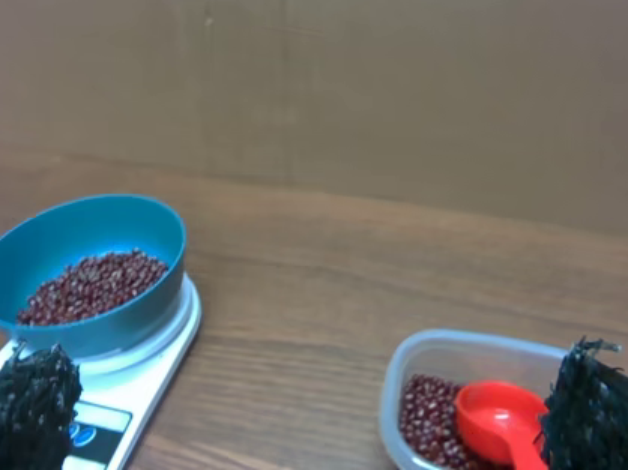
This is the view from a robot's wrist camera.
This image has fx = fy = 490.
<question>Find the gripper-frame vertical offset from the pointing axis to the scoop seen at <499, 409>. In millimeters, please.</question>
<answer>227 millimeters down.</answer>
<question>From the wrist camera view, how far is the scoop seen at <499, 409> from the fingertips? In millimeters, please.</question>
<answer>About 329 millimeters.</answer>
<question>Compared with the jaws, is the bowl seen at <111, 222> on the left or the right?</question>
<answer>Left.</answer>
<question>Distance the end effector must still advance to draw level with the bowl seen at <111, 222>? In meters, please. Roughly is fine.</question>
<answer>About 0.36 meters.</answer>
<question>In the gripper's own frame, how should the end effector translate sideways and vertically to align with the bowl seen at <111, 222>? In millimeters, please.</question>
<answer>209 millimeters left, 152 millimeters down.</answer>
